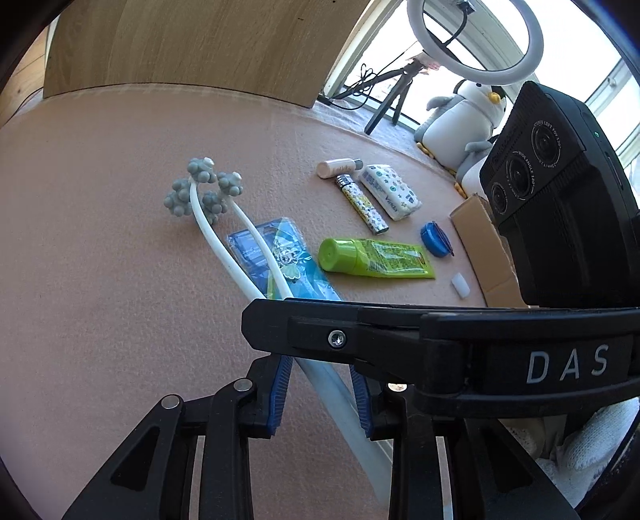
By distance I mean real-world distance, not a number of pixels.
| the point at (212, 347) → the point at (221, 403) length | 8.1 cm |
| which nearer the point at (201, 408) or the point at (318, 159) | the point at (201, 408) |
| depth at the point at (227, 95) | 28.5 cm |
